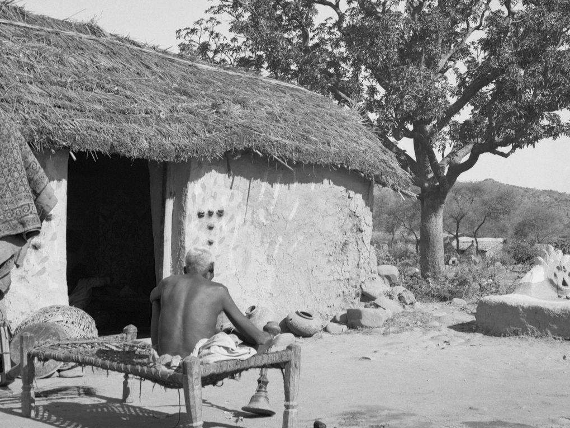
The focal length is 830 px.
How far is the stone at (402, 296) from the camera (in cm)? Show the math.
Opposite edges: (390, 288), (416, 301)
Physical size ≈ 40.2 cm
Size in pixels = √((416 − 390)² + (301 − 288)²) = 29 px
Depth = focal length × physical size / size in pixels = 830 × 40.2 / 29 = 1150.6 cm
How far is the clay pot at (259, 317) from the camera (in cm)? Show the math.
Opposite edges: (251, 307), (267, 323)
Physical size ≈ 24.2 cm
Size in pixels = √((267 − 251)² + (323 − 307)²) = 23 px
Depth = focal length × physical size / size in pixels = 830 × 24.2 / 23 = 873.3 cm
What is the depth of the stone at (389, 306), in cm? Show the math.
Opposite edges: (376, 299), (402, 312)
Physical size ≈ 36.7 cm
Size in pixels = √((402 − 376)² + (312 − 299)²) = 29 px
Depth = focal length × physical size / size in pixels = 830 × 36.7 / 29 = 1050.4 cm
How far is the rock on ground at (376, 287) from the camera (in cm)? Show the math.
Opposite edges: (360, 288), (389, 288)
Physical size ≈ 37.0 cm
Size in pixels = 389 − 360 = 29 px
Depth = focal length × physical size / size in pixels = 830 × 37.0 / 29 = 1059.0 cm
